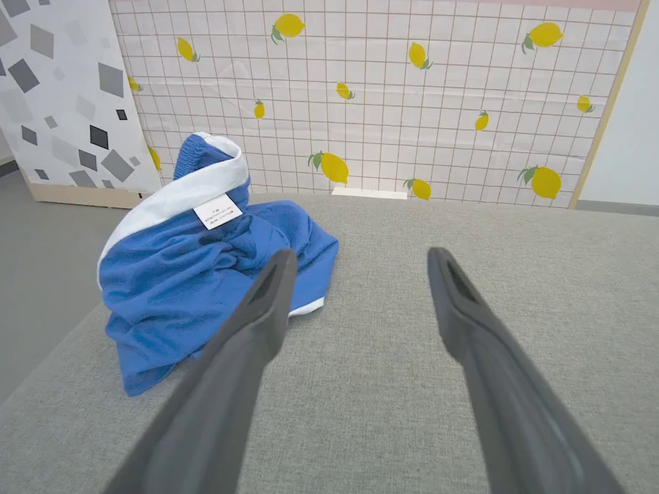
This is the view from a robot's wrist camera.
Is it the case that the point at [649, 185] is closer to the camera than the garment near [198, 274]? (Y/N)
N.
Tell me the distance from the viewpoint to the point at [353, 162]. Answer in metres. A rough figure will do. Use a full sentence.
In this image, the depth of the point at [353, 162] is roughly 0.93 meters.
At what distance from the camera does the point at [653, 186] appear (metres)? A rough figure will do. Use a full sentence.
Relative to the camera, the point at [653, 186] sits at a depth of 0.96 meters.
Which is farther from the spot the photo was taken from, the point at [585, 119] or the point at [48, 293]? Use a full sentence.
Of the point at [585, 119] and the point at [48, 293], the one farther from the camera is the point at [48, 293].
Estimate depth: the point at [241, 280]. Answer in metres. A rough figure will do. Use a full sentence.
The distance from the camera to the point at [241, 280] is 0.26 meters.
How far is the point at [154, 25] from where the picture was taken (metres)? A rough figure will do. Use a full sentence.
From where the picture was taken, the point at [154, 25] is about 0.81 meters away.
